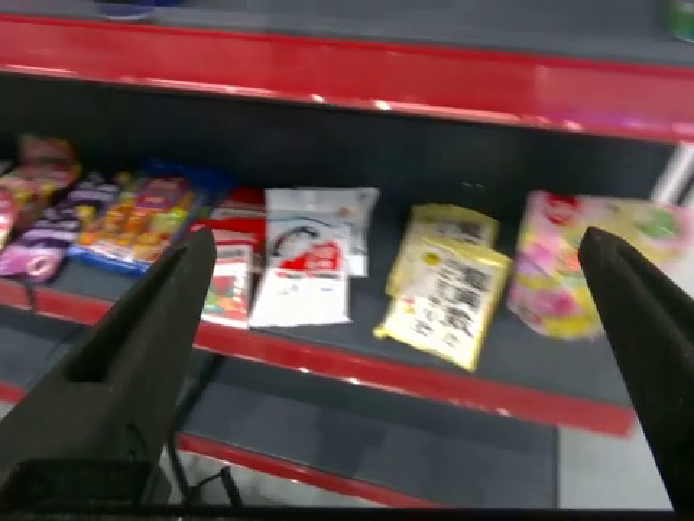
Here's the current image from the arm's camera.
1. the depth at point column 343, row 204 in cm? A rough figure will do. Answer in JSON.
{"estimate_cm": 73}
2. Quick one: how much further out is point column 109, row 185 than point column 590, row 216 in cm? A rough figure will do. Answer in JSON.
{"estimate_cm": 36}
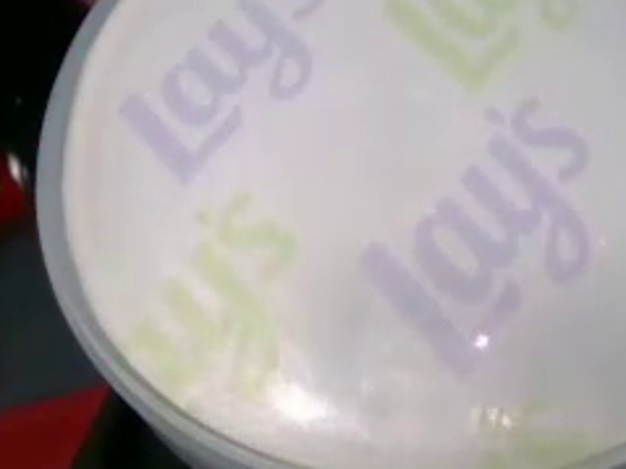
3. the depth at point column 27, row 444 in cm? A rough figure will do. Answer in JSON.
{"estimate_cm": 39}
